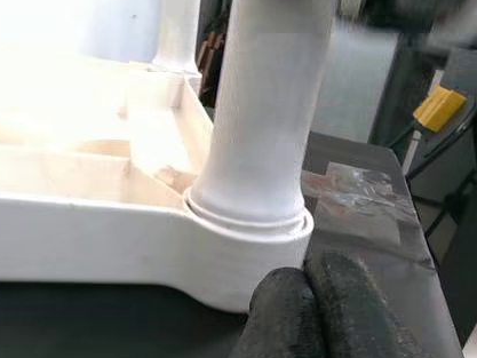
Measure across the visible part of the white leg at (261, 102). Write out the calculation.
True span ≈ 4.0 cm
Endpoints: (219, 93), (313, 113)
Span in pixels = √((313 − 219)² + (113 − 93)²) = 96 px
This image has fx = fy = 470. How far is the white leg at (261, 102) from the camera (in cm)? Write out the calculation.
Depth = focal length × true span ÷ span in pixels = 470 × 4.0 ÷ 96 = 19.6 cm
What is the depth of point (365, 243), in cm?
31.7
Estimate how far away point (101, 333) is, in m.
0.19
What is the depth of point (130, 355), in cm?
18.2
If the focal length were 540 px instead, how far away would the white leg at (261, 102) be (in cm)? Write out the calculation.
Depth = focal length × true span ÷ span in pixels = 540 × 4.0 ÷ 96 = 22.5 cm
